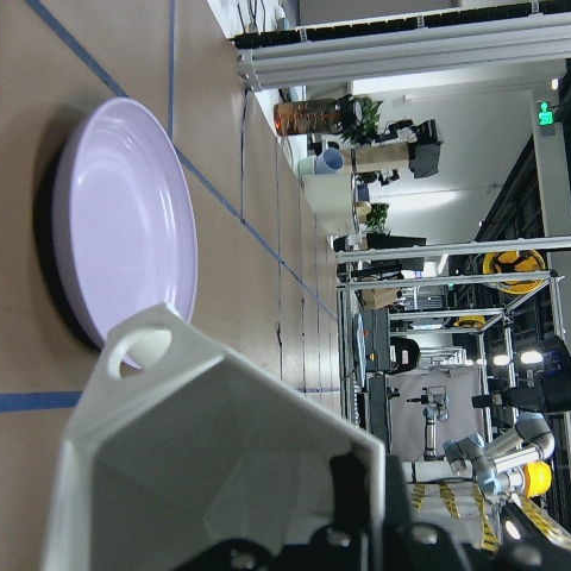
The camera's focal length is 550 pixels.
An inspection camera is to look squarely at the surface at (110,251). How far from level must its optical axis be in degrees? 89
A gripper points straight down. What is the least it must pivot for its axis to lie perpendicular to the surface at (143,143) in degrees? 35
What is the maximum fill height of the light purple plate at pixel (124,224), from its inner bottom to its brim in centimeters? 2
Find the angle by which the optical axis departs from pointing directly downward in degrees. 78
